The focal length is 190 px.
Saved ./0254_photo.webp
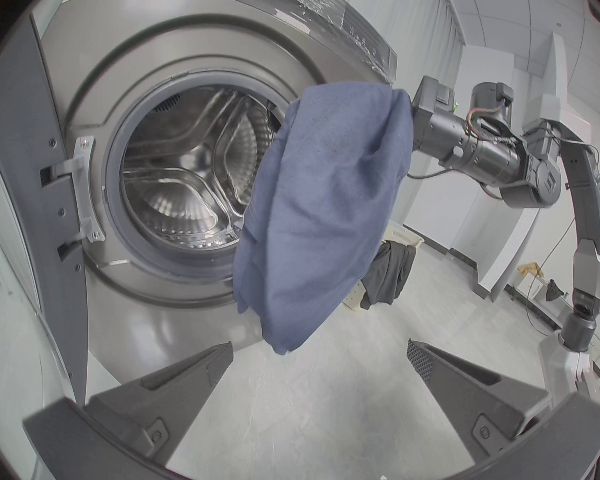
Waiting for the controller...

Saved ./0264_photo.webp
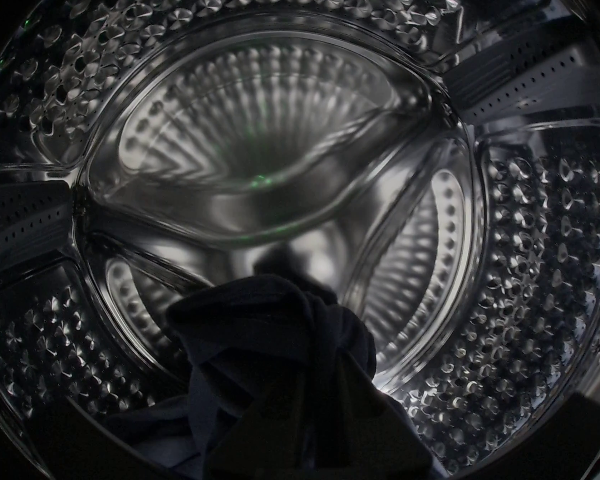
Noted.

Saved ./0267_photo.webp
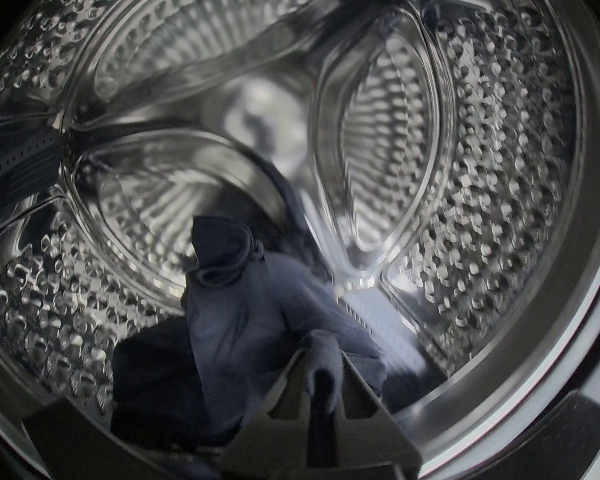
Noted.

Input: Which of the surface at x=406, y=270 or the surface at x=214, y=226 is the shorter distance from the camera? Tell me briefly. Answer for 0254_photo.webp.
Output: Should be the surface at x=214, y=226.
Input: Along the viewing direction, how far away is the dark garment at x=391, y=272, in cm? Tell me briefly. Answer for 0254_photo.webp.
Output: 57.4 centimeters, roughly.
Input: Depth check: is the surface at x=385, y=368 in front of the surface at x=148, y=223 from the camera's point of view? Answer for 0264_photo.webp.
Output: No
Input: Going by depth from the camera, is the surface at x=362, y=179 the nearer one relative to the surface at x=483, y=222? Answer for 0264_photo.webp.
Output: Yes
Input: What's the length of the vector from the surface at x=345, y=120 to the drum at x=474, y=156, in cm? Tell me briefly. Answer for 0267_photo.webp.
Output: Looks like 17.8 centimeters.
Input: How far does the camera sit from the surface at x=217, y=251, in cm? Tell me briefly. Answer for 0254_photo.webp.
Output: About 36.9 centimeters.
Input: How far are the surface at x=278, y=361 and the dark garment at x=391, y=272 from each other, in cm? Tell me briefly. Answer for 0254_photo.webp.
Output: I get 46.1 centimeters.
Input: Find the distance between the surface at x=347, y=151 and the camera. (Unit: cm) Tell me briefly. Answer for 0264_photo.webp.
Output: I'd estimate 14.7 centimeters.
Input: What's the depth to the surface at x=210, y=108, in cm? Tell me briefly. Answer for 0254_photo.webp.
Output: Its depth is about 40.1 centimeters.
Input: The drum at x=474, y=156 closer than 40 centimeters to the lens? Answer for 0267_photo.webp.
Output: Yes
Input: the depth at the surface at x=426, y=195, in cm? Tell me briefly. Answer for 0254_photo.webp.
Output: The surface at x=426, y=195 sits about 200.3 centimeters away.
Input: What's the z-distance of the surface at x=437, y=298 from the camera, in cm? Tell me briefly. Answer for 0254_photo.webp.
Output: Looks like 100.0 centimeters.
